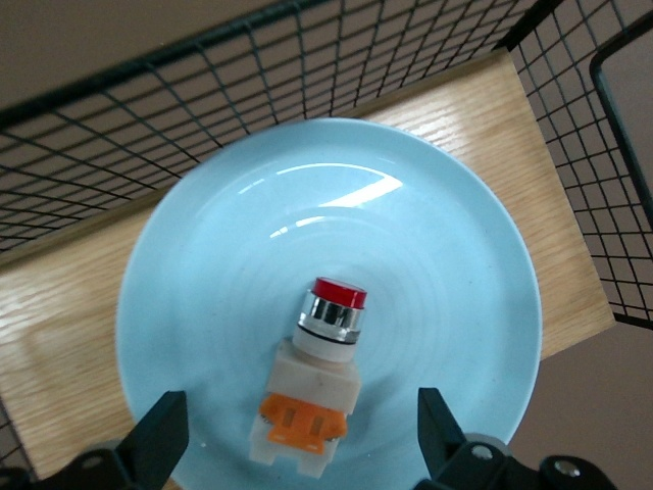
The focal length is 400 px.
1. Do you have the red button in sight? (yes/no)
Yes
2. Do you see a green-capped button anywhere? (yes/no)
No
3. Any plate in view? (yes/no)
Yes
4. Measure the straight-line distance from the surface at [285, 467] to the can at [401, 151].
This photo doesn't show any can.
